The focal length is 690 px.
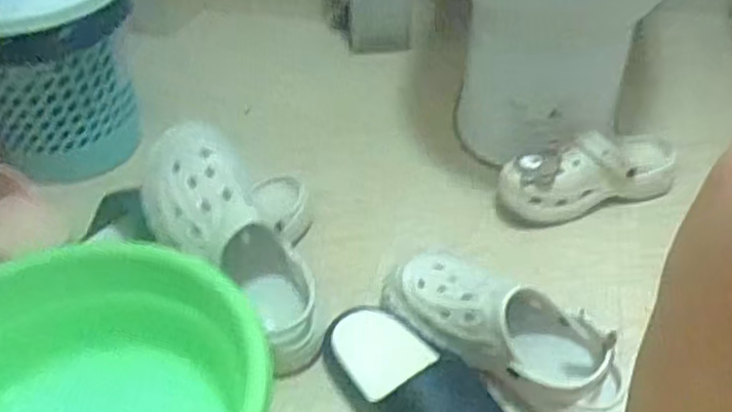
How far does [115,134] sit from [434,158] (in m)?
0.467

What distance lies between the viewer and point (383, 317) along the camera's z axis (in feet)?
2.543

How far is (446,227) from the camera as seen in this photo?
0.933m

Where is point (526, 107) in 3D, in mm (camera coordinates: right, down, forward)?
(219, -135, 939)

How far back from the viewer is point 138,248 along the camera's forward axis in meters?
0.703

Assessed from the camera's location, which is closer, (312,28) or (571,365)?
(571,365)

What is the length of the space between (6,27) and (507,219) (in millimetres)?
669

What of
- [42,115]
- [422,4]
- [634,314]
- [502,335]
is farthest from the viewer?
[422,4]

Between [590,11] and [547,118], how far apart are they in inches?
13.94

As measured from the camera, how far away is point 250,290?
0.777 metres

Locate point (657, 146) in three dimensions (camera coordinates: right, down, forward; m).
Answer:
(0.405, -0.083, 0.957)

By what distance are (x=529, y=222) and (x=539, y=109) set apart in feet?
0.528

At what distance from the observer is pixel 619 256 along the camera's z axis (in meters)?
0.868

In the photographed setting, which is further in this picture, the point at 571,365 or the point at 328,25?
the point at 328,25

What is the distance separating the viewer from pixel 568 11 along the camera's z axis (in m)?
1.169

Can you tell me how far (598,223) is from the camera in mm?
914

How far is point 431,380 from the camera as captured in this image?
0.652 meters

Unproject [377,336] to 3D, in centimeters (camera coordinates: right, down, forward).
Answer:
(1.3, 14.9, 78.5)

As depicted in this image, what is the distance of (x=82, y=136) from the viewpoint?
3.121 feet

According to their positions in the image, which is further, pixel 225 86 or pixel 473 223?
pixel 225 86

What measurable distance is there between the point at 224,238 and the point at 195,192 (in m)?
0.064

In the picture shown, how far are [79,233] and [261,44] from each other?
510 mm

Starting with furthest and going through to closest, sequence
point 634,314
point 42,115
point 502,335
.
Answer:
1. point 42,115
2. point 634,314
3. point 502,335
